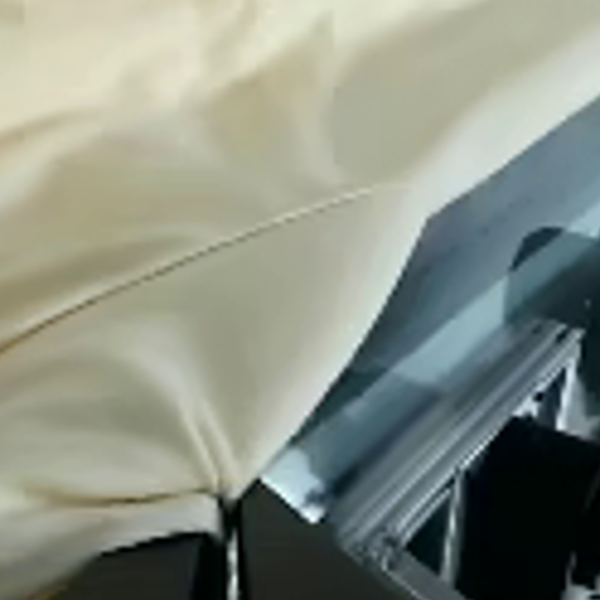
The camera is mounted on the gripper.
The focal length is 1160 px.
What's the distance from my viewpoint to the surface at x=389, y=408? 25.1 in
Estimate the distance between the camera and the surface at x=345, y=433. 23.4 in
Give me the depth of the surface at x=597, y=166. 33.8 in
